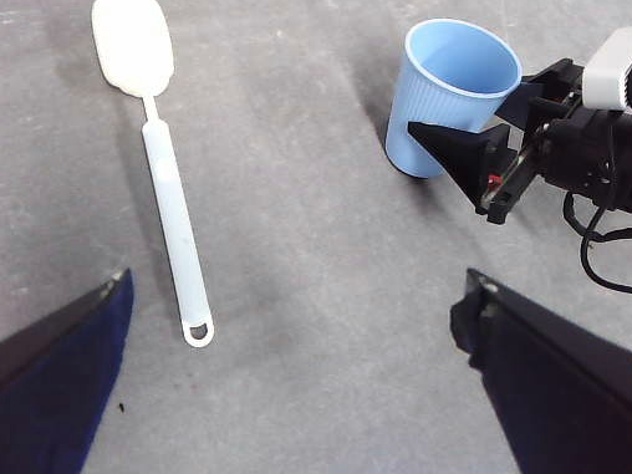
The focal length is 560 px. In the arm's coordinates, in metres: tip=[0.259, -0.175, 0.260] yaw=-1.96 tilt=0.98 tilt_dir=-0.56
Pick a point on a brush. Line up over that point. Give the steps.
Brush: at (171, 214)
Going straight down, the gripper lands at: (198, 458)
Offset right in the image ≈ -0.035 m
Offset up in the image ≈ 0.147 m
Image right, in the arm's axes = (cos(yaw), sin(yaw)) = (cos(-1.96), sin(-1.96)) = (-0.379, -0.925)
Image up, in the arm's axes = (-sin(yaw), cos(yaw)) = (0.925, -0.379)
Move = offset right × image right + offset up × image up = -0.035 × (-0.379, -0.925) + 0.147 × (0.925, -0.379) = (0.149, -0.023) m
New position = tip + move = (0.259, -0.175) + (0.149, -0.023) = (0.408, -0.198) m
Distance to move = √(0.149² + (-0.023)²) = 0.151 m
Lined up before the move (within 0.02 m)? 0.151 ≥ 0.02, so no
